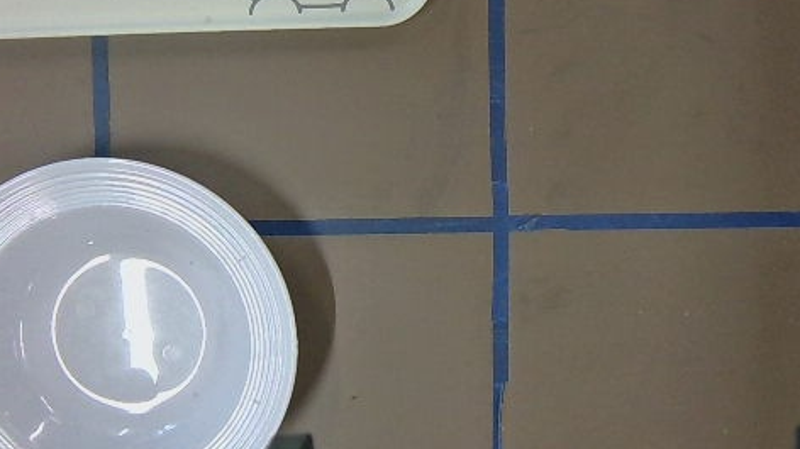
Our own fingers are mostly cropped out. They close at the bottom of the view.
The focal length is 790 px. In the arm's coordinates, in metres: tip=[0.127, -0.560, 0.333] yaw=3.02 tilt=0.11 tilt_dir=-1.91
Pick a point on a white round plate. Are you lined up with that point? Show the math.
White round plate: pixel (121, 326)
Going straight down, the gripper lands at: (500, 255)
Offset right in the image ≈ -0.236 m
Offset up in the image ≈ -0.038 m
Image right, in the arm's axes = (cos(yaw), sin(yaw)) = (cos(3.02), sin(3.02)) = (-0.993, 0.121)
Image up, in the arm's axes = (-sin(yaw), cos(yaw)) = (-0.121, -0.993)
Move = offset right × image right + offset up × image up = -0.236 × (-0.993, 0.121) + (-0.038) × (-0.121, -0.993) = (0.239, 0.009) m
New position = tip + move = (0.127, -0.560) + (0.239, 0.009) = (0.366, -0.551) m
Length of the move = √(0.239² + 0.009²) = 0.239 m
Lined up (within 0.02 m)? 0.239 ≥ 0.02, so no
